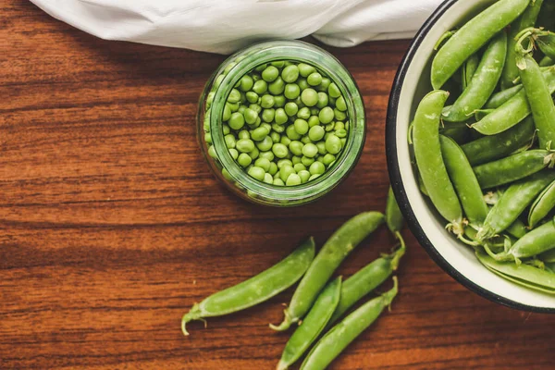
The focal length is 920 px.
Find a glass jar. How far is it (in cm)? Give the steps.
Location: (215, 129)
Edge pixels: (197, 122), (365, 124)
Apparent span = √((365 - 197)² + (124 - 122)²) = 168 px
True span ≈ 8.5 cm
Depth = focal length · true span / apparent span = 920 · 8.5 / 168 = 46.5 cm
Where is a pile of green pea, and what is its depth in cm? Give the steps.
Location: (284, 124)
Edge pixels: (206, 141), (345, 109)
Apparent span = √((345 - 206)² + (141 - 109)²) = 143 px
True span ≈ 7.2 cm
Depth = focal length · true span / apparent span = 920 · 7.2 / 143 = 46.3 cm
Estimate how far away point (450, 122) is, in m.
0.452
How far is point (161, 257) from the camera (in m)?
0.503
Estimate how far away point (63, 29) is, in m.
0.489
